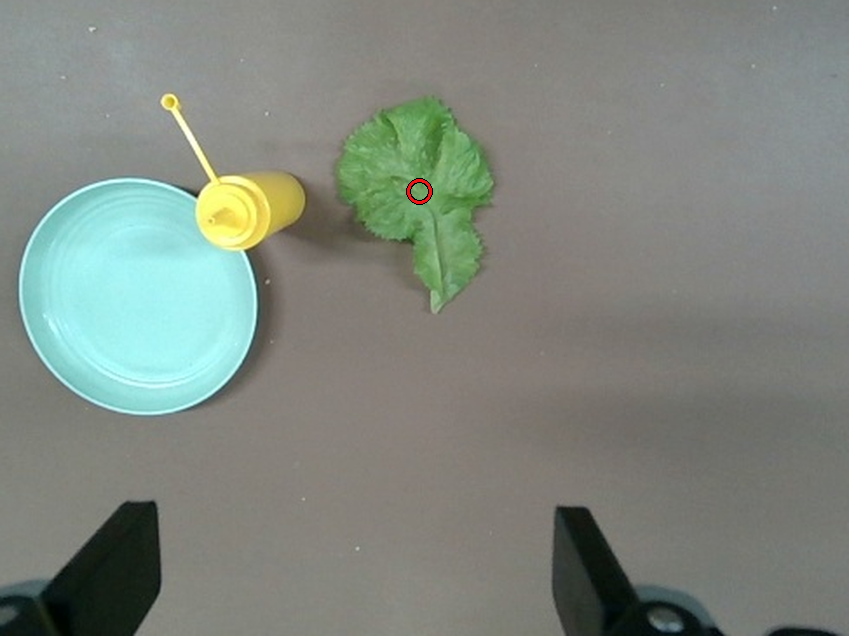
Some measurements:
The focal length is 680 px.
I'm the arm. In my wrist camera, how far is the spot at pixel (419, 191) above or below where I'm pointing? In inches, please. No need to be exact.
3 in up.
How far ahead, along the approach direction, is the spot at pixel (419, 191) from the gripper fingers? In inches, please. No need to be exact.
15 in.
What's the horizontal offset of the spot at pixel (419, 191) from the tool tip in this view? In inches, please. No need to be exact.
1 in to the right.
